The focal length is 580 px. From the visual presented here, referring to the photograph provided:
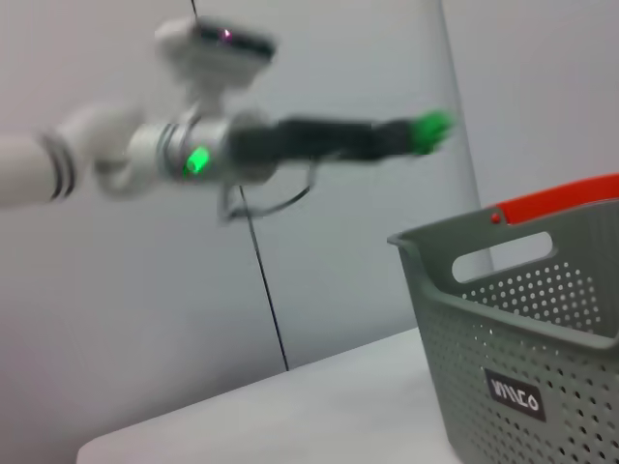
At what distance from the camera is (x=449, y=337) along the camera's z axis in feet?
1.455

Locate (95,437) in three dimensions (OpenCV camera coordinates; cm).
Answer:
(-30.7, 28.5, 82.5)

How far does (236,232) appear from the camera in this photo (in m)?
0.862

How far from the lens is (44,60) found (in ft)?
2.557

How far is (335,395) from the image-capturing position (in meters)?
0.697

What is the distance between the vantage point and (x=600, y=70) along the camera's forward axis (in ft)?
2.211

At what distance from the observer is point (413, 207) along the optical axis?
0.921m

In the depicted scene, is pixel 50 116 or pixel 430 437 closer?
pixel 430 437

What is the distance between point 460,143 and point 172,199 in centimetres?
45.2

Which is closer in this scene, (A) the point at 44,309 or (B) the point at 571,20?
(B) the point at 571,20

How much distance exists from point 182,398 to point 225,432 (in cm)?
21.0

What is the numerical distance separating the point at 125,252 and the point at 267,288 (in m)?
0.210

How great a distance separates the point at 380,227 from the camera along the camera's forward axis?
913 millimetres

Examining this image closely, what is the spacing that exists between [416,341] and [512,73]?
38.6 centimetres

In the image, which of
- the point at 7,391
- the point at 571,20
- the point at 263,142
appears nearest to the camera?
the point at 263,142

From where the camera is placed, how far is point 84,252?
81.1cm

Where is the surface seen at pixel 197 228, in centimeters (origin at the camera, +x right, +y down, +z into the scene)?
(-17.0, -0.7, 84.8)

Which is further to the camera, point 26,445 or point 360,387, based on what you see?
point 26,445

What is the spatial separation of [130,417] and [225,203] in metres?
0.334

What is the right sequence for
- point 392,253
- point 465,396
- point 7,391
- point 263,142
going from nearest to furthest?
point 465,396 → point 263,142 → point 7,391 → point 392,253

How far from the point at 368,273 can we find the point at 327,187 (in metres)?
0.151

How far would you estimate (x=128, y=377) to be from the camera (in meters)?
0.838

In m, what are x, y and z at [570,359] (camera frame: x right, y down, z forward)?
(0.136, 0.067, 0.316)
